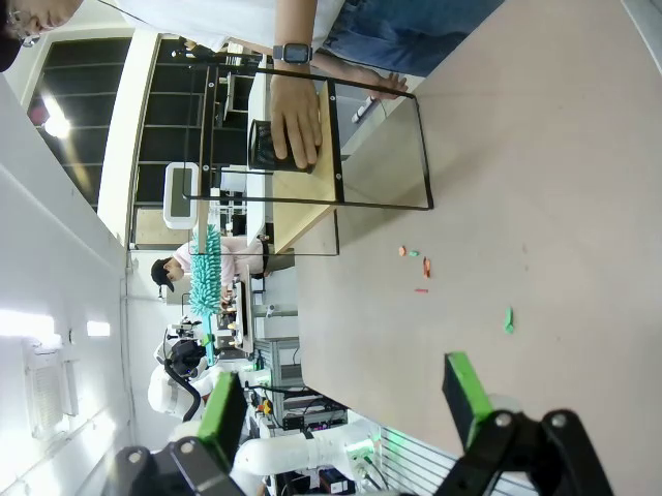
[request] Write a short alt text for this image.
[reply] A person reaches into a black-framed rack on a table in a robotics workspace.
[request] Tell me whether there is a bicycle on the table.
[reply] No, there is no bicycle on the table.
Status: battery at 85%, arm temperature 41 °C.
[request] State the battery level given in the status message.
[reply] 85%
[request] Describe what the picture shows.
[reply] A sideways view from a gripper shows a person's hand by a black-framed rack with a wooden board, a teal duster, and a few small colorful bits on a pale tabletop, with robotic equipment and another person in the background.
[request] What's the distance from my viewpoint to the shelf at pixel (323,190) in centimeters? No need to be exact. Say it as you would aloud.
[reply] Fifty-four centimetres.
